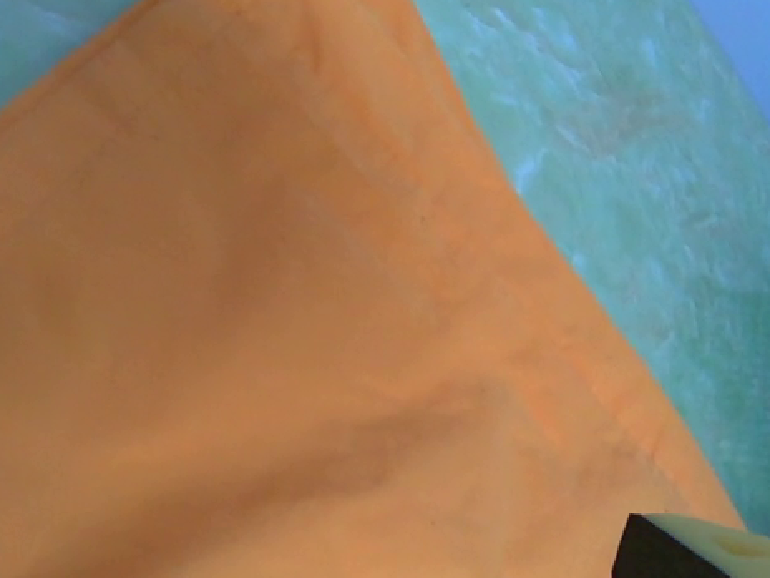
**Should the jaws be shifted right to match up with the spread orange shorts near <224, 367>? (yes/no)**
no

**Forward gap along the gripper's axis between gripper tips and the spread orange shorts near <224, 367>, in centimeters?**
approx. 10.4 cm

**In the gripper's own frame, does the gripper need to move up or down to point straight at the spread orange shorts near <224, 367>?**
down

